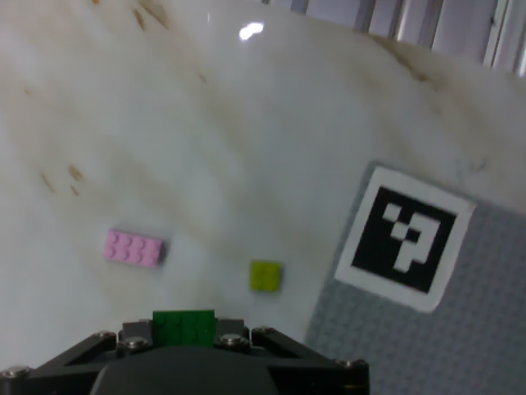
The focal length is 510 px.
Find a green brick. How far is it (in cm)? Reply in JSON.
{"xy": [264, 271], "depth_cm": 30.7}
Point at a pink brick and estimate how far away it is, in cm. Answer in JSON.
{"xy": [133, 249], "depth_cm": 29.9}
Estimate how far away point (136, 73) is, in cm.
30.5
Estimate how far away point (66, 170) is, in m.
0.304
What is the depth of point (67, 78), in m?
0.303
